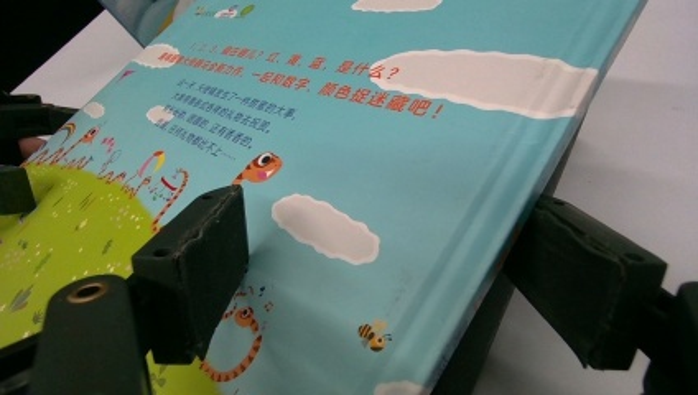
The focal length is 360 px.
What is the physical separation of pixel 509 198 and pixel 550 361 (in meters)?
0.076

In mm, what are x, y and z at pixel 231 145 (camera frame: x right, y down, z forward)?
(-43, -20, 132)

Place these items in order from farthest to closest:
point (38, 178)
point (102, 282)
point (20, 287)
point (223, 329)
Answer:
point (38, 178) > point (20, 287) > point (223, 329) > point (102, 282)

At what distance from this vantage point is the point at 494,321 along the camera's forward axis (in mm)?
104

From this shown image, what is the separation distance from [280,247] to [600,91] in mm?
164

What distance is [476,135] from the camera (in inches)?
3.36

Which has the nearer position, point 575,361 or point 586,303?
point 586,303

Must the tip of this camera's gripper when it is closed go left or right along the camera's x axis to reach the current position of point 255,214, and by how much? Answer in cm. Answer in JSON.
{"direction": "left", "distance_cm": 3.5}

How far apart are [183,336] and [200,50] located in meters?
0.174

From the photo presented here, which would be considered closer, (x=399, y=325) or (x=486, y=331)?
(x=399, y=325)

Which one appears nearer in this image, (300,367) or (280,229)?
(300,367)

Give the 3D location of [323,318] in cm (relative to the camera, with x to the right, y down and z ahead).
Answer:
(-0.5, 2.6, 7.8)

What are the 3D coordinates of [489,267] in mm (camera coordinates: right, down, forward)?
(28, 13, 70)

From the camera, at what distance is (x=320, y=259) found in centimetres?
8.5

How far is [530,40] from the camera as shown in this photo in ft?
0.309

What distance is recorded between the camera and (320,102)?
120 mm

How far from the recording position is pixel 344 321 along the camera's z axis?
0.248ft

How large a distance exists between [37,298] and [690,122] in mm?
261

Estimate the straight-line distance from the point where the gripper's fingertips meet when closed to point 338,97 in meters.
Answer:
0.043

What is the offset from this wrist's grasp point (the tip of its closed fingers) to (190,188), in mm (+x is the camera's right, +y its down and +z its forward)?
(-66, -12, 16)

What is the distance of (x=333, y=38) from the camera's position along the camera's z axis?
14.0 centimetres

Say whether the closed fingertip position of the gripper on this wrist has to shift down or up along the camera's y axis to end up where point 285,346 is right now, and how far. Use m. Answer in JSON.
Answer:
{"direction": "down", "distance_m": 0.024}

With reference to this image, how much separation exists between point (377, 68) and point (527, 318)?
10.1 centimetres

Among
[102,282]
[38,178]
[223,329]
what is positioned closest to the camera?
[102,282]

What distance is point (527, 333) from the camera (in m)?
0.123

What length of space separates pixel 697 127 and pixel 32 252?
0.921 ft

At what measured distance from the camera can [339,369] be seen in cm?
7.1
